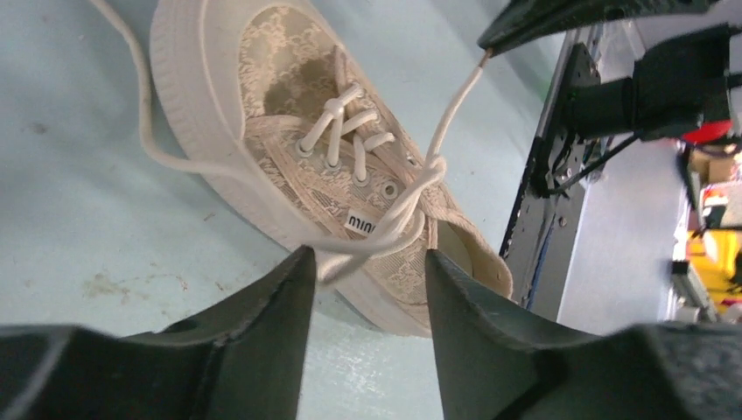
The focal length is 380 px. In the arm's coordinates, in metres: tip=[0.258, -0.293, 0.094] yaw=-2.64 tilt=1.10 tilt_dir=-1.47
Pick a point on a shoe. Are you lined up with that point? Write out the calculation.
Shoe: at (284, 124)
Where the gripper would land if it went straight down: (276, 250)
Error right in the picture: about -0.019 m (measured parallel to the ground, though from here the point appears right of the landing spot)
Error up in the picture: about 0.058 m
Picture right, in the arm's axes = (cos(yaw), sin(yaw)) = (cos(-2.64), sin(-2.64)) = (-0.877, -0.481)
Picture up, in the arm's axes = (-sin(yaw), cos(yaw)) = (0.481, -0.877)
Move = error right * picture right + error up * picture up = -0.019 * (-0.877, -0.481) + 0.058 * (0.481, -0.877) = (0.045, -0.042) m
Goal = tip + move = (0.258, -0.293) + (0.045, -0.042) = (0.303, -0.335) m
Distance to move = sqrt(0.045^2 + (-0.042)^2) = 0.062 m
Lined up (within 0.02 m)? 0.062 >= 0.02, so no
